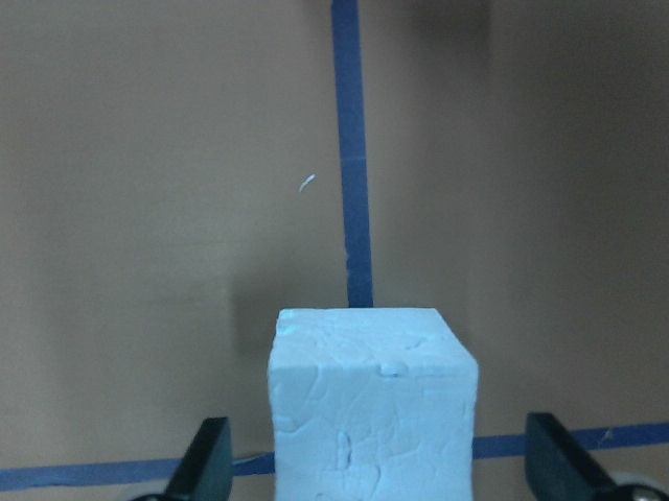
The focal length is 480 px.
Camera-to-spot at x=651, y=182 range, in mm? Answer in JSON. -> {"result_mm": 167}
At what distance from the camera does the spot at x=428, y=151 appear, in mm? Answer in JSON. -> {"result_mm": 162}
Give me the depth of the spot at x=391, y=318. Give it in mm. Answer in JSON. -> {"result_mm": 160}
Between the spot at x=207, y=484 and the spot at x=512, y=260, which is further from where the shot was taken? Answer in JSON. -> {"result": "spot at x=512, y=260"}
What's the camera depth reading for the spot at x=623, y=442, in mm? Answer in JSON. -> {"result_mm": 183}
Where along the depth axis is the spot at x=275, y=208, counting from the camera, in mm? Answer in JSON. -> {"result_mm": 163}
